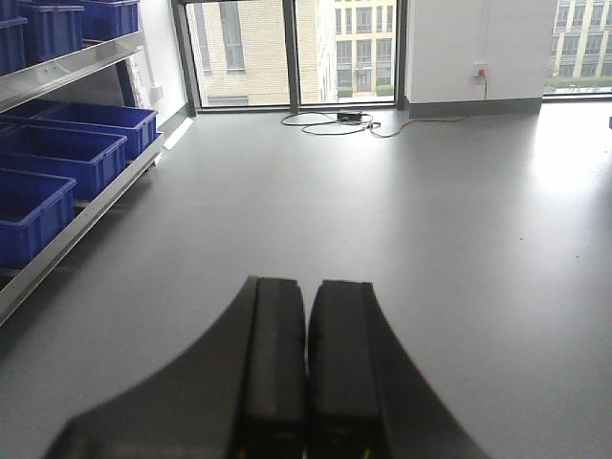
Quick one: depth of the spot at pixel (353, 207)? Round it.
Approximately 215 cm
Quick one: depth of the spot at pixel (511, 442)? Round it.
Approximately 108 cm
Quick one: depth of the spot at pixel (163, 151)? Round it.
Approximately 298 cm
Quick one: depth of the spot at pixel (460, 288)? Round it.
Approximately 158 cm
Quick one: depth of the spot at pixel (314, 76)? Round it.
Approximately 370 cm
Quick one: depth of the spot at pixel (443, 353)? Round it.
Approximately 133 cm
